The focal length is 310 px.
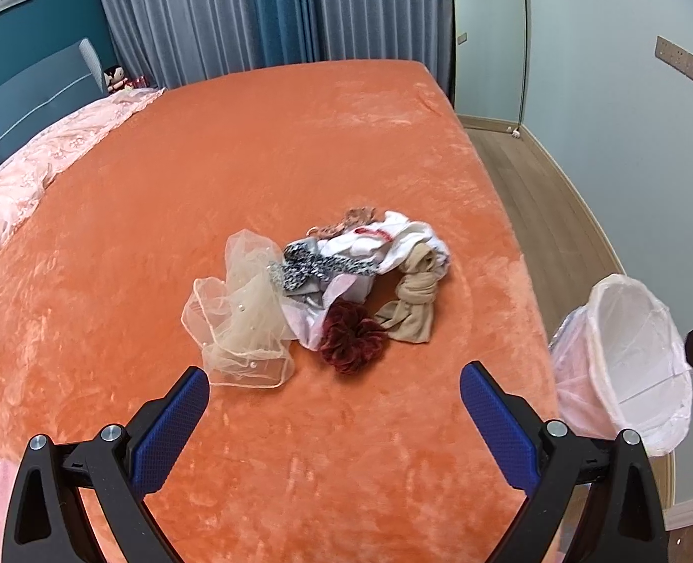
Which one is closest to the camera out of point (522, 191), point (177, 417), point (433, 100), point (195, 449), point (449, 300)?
point (177, 417)

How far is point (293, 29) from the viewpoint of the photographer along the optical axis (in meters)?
1.389

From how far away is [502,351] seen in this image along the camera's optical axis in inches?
11.84

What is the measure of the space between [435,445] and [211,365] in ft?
0.730

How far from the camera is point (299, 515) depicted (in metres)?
0.211

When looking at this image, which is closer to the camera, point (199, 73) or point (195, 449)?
point (195, 449)

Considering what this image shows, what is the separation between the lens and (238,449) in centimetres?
25.3

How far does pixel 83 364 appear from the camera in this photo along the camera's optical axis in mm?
305

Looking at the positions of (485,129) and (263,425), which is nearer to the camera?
(263,425)

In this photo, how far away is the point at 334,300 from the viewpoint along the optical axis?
0.312 metres

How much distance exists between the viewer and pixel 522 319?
327 millimetres

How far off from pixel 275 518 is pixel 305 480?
49mm

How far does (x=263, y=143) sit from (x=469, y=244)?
510 mm

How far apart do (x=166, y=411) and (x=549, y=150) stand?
196.6 cm

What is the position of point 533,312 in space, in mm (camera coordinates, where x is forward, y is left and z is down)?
(338, -237, 40)

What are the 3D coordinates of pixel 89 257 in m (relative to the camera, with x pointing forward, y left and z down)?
(0.447, 0.499, -0.044)

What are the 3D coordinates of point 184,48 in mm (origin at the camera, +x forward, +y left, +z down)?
(1444, 1092, -1600)

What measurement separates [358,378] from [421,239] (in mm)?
152

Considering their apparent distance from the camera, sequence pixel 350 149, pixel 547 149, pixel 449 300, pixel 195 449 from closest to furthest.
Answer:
pixel 195 449 → pixel 449 300 → pixel 350 149 → pixel 547 149

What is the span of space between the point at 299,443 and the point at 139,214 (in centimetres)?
54.2

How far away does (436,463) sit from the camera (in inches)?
9.24

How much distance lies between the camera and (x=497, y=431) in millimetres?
81

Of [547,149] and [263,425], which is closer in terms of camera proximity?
[263,425]
